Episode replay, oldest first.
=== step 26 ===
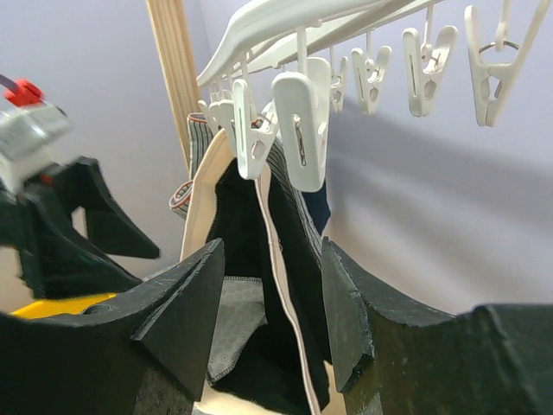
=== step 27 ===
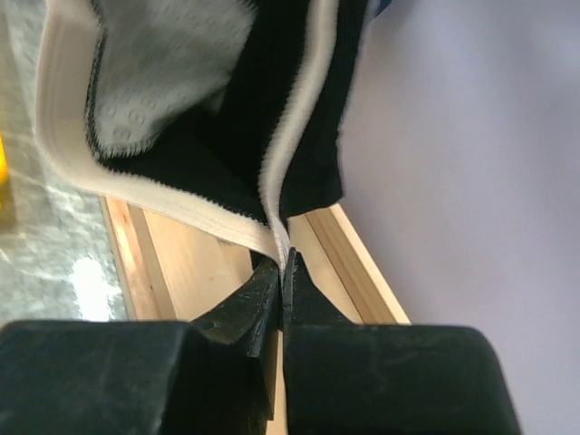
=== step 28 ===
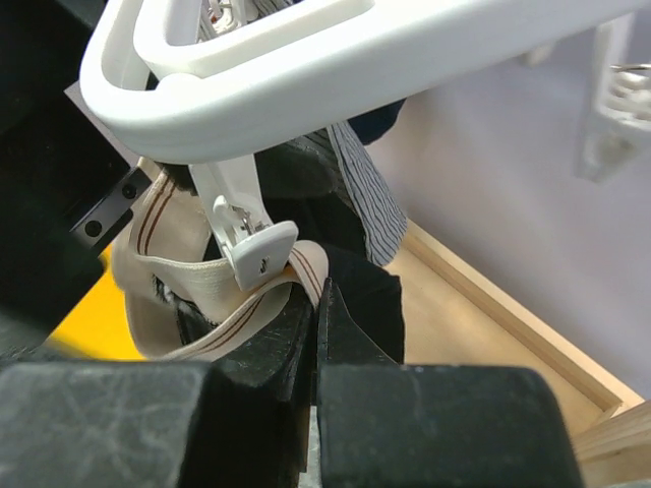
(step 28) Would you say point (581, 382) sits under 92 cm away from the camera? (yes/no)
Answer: yes
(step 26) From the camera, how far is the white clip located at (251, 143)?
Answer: 19.5 cm
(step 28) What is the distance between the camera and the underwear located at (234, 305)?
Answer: 14.7 cm
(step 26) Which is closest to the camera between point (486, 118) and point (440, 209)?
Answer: point (486, 118)
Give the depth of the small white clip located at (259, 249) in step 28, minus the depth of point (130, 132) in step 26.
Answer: -56.7 cm
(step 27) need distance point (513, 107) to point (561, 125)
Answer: 3.7 cm
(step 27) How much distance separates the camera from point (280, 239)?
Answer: 13.2 cm
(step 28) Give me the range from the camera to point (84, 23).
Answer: 11.0 cm
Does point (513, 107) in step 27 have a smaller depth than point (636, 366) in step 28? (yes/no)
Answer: yes
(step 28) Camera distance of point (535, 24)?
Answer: 7.3 cm
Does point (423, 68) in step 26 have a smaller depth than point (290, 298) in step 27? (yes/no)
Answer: no
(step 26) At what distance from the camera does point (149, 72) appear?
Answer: 66.8 cm
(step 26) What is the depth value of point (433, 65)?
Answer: 21.2 cm
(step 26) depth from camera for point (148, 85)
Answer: 67.6 cm
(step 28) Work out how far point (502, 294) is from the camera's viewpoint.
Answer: 46.9 cm
